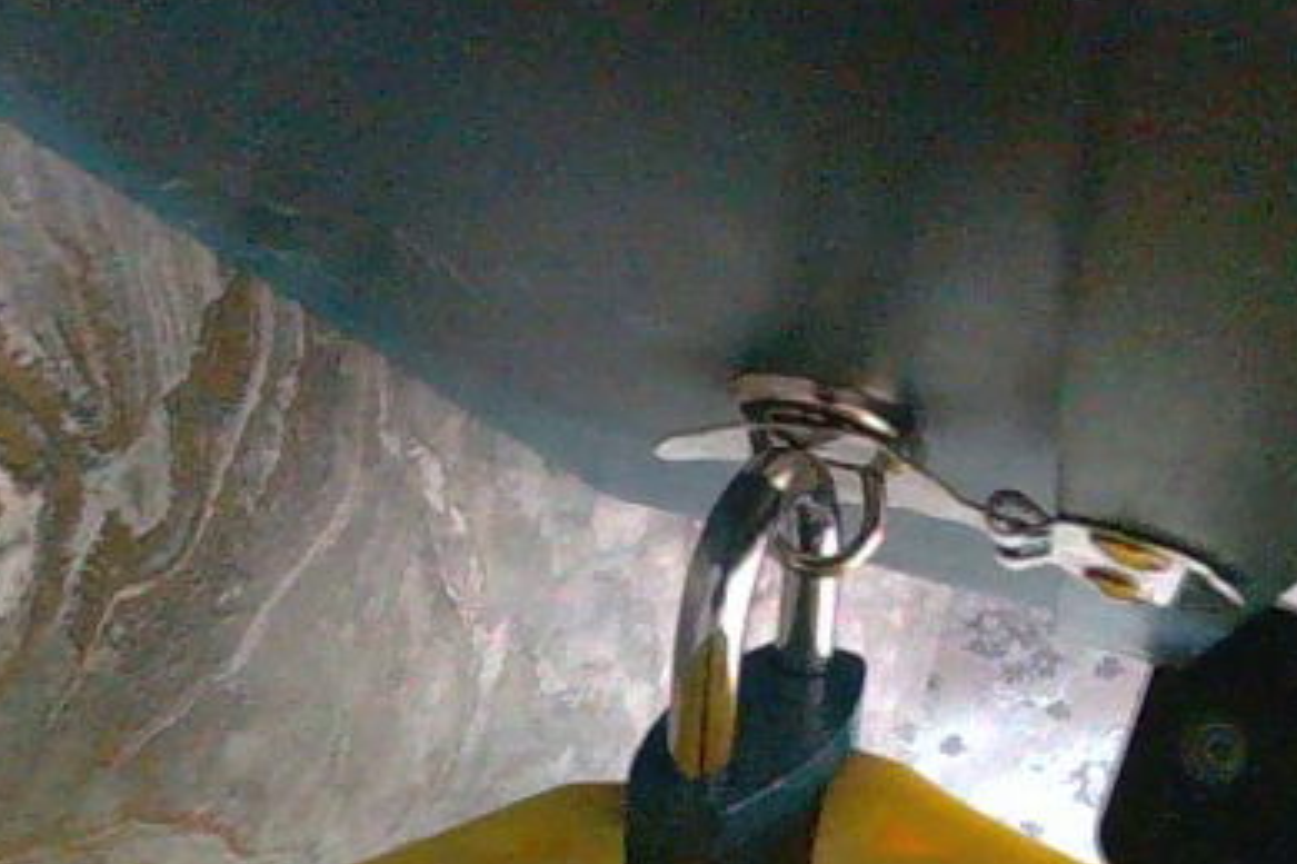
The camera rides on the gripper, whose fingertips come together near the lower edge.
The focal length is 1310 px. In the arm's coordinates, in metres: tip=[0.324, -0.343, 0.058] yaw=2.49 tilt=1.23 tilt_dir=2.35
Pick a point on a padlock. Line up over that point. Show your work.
Padlock: at (741, 838)
Going straight down, the gripper lands at: (227, 701)
Error right in the picture ≈ -0.006 m (measured in the arm's xy plane; from this camera angle, the point appears right of the landing spot)
Error up in the picture ≈ 0.011 m (measured in the arm's xy plane; from this camera angle, the point appears below the landing spot)
Picture right, in the arm's axes = (cos(yaw), sin(yaw)) = (cos(2.49), sin(2.49)) = (-0.795, 0.606)
Picture up, in the arm's axes = (-sin(yaw), cos(yaw)) = (-0.606, -0.795)
Move = error right × picture right + error up × picture up = -0.006 × (-0.795, 0.606) + 0.011 × (-0.606, -0.795) = (-0.002, -0.012) m
Target = tip + move = (0.324, -0.343) + (-0.002, -0.012) = (0.322, -0.355) m
Length of the move = √((-0.002)² + (-0.012)²) = 0.012 m
Lined up before moving (within 0.02 m)? 0.012 < 0.02, so yes
